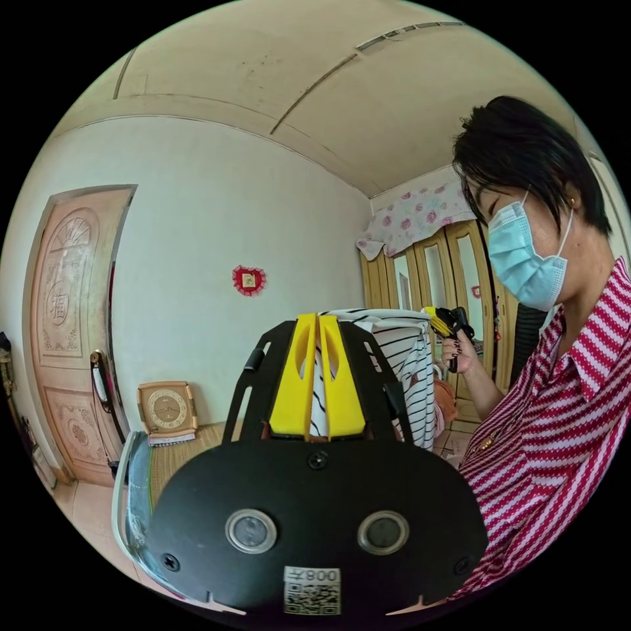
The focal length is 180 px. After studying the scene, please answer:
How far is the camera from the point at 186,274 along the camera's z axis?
125.5cm

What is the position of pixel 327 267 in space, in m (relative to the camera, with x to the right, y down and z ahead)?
(0.104, -0.725, 2.382)

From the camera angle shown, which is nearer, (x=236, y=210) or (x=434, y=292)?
(x=236, y=210)

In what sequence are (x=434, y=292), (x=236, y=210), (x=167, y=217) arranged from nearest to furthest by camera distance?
(x=167, y=217) < (x=236, y=210) < (x=434, y=292)

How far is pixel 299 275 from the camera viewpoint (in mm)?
2059

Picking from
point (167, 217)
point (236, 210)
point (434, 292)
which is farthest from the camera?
point (434, 292)

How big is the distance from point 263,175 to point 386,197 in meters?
2.336

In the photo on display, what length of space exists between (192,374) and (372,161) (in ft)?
11.891

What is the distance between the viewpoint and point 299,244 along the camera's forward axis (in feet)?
6.834

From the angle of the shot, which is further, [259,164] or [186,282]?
[259,164]

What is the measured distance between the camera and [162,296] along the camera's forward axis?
3.664ft

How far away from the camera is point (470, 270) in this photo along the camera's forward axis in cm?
173.4

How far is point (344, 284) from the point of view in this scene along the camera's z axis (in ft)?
8.523

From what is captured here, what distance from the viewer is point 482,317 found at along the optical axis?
5.381 ft

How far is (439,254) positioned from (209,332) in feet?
8.831

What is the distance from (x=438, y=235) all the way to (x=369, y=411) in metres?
2.688

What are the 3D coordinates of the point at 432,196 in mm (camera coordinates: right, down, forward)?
(1508, -1685, 1862)

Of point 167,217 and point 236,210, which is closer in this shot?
point 167,217

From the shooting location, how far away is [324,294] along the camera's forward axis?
7.548ft

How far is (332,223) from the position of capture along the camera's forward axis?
2502mm

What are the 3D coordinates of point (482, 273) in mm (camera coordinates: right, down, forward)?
(1808, -533, 1529)

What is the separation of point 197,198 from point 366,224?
2.819 metres

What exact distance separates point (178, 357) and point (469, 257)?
123.74 inches
